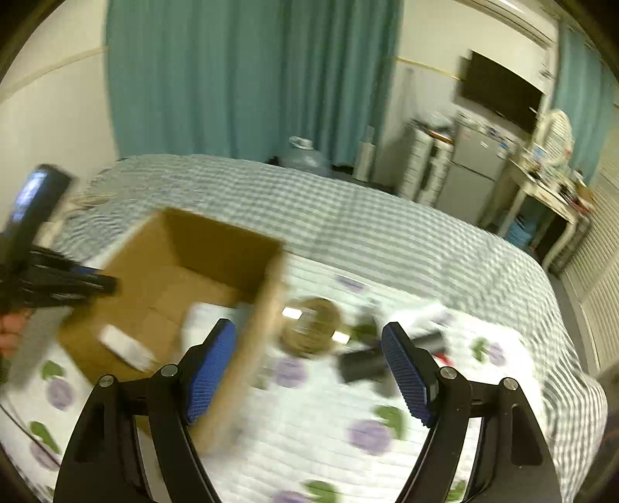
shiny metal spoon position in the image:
can't see any shiny metal spoon
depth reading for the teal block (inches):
teal block not found
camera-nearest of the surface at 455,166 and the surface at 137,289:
surface at 137,289
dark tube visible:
yep
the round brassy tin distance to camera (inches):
10.9
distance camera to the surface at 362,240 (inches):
15.8
